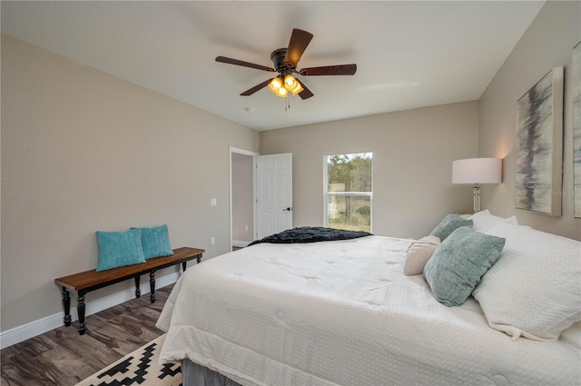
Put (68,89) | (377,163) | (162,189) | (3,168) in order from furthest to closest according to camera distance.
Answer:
1. (377,163)
2. (162,189)
3. (68,89)
4. (3,168)

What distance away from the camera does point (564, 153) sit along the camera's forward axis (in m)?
1.40

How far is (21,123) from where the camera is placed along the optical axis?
6.63ft

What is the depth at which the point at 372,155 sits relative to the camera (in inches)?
161

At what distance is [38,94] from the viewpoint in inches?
83.3

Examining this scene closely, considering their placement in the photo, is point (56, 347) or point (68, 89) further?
point (68, 89)

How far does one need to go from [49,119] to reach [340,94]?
10.6 feet

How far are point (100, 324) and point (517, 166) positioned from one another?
4151 mm

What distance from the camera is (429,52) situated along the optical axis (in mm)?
2240

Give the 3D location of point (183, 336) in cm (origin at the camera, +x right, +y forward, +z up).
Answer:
(-67, 143, -89)

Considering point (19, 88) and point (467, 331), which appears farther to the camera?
point (19, 88)

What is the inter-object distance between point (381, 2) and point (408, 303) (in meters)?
2.00

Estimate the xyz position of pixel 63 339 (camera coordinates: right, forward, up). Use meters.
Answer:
(-2.02, 2.04, -1.30)

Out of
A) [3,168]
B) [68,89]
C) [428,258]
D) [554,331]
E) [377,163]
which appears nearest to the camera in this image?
[554,331]

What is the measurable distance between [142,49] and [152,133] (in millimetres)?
1125

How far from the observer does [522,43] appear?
1987 millimetres

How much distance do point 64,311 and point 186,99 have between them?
2.85 m

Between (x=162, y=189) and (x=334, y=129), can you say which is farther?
(x=334, y=129)

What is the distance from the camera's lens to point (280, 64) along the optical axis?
84.1 inches

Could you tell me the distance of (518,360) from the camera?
2.67ft

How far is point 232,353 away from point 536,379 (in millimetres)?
1286

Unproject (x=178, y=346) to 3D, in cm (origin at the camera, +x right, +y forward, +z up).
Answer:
(-69, 142, -95)

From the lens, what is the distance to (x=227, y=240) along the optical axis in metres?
4.25
